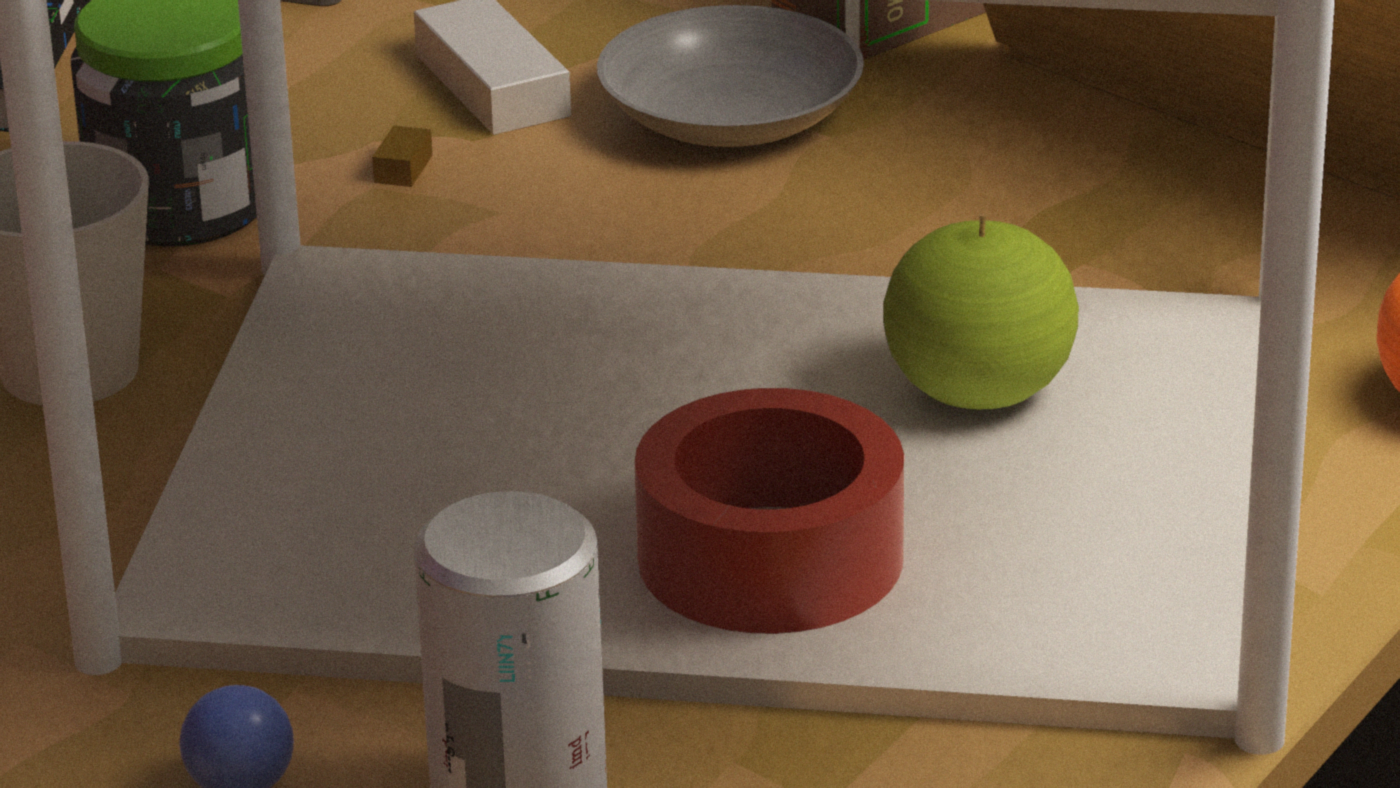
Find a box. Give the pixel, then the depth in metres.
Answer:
(492, 64), 1.998 metres

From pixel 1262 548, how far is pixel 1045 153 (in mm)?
498

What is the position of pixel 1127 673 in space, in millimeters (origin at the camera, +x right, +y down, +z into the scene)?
(165, 108, 1569)

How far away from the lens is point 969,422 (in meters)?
1.728

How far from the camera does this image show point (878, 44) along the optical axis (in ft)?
6.733

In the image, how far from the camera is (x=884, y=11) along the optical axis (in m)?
2.045

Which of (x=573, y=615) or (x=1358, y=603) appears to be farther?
(x=1358, y=603)

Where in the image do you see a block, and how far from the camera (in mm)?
(402, 156), 1942 mm

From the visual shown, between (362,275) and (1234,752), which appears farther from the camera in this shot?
(362,275)

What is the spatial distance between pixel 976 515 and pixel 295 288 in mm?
357

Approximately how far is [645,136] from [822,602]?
0.450m

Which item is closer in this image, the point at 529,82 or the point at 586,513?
the point at 586,513

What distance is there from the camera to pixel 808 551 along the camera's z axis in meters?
1.579

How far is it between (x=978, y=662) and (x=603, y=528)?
0.585 feet

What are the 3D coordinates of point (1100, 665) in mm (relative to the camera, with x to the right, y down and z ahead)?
(155, 105, 1574)

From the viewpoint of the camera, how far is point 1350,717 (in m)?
1.597

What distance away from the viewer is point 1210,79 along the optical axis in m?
1.944

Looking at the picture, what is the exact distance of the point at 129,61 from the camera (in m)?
1.849

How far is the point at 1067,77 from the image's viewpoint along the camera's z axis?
2.028 m
